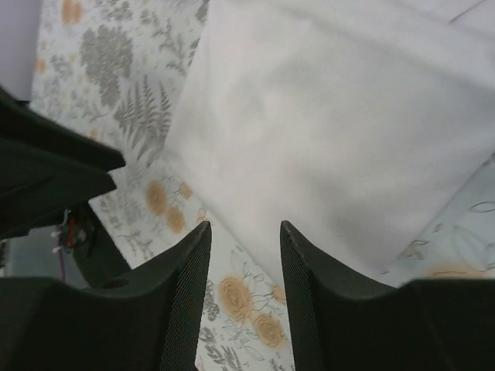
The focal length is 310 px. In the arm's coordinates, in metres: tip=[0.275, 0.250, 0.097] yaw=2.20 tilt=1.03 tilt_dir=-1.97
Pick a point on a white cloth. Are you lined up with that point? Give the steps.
White cloth: at (337, 117)
Going straight down, the gripper lands at: (324, 212)
Error right in the picture ~ 0.011 m
Error up in the picture ~ 0.064 m
Picture right, in the arm's axes = (cos(yaw), sin(yaw)) = (cos(2.20), sin(2.20)) = (-0.589, 0.808)
Picture up, in the arm's axes = (-sin(yaw), cos(yaw)) = (-0.808, -0.589)
Move = error right * picture right + error up * picture up = 0.011 * (-0.589, 0.808) + 0.064 * (-0.808, -0.589) = (-0.058, -0.029) m
Target = tip + move = (0.275, 0.250) + (-0.058, -0.029) = (0.217, 0.221) m
Distance to move = sqrt((-0.058)**2 + (-0.029)**2) = 0.065 m
Lined up (within 0.02 m)? 0.065 >= 0.02, so no
